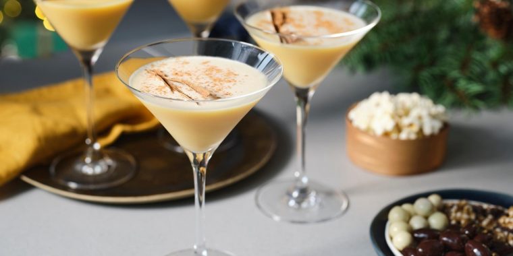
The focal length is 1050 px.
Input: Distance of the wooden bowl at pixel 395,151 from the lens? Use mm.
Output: About 852 millimetres from the camera.
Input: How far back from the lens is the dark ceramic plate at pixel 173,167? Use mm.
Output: Approximately 870 millimetres.
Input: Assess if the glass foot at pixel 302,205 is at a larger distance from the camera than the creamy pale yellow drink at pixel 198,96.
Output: Yes.
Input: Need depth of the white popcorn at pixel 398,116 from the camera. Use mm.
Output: 851 millimetres from the camera.
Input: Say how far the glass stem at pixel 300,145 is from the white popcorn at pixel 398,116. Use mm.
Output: Just about 84 millimetres.
